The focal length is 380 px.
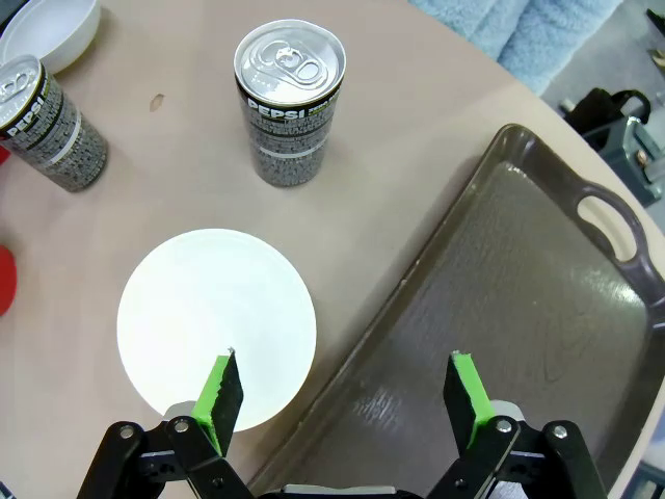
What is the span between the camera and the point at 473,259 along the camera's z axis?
26.5 centimetres

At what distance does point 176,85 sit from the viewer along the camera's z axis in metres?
0.266

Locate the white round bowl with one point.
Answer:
(216,331)

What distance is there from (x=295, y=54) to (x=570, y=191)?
0.246 metres

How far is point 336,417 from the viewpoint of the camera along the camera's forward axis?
23.6 centimetres

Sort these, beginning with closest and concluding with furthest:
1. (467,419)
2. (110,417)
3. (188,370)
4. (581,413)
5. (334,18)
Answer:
(467,419) < (188,370) < (110,417) < (581,413) < (334,18)

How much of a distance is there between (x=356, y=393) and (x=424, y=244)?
0.114 metres

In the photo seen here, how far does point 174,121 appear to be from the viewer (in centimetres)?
26.0

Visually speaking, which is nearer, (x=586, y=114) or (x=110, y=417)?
(x=110, y=417)

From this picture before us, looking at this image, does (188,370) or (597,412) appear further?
(597,412)

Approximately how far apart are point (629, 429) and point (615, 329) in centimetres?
10.2

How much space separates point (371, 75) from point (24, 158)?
0.872 feet

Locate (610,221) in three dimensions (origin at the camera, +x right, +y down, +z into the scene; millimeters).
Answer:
(251, -32, 275)

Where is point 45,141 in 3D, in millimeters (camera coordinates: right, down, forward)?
(-168, -67, 166)

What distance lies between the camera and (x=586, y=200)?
0.275 meters

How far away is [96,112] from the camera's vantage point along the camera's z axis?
0.834ft

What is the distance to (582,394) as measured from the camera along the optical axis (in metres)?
0.254

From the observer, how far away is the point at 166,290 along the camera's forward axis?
193 millimetres
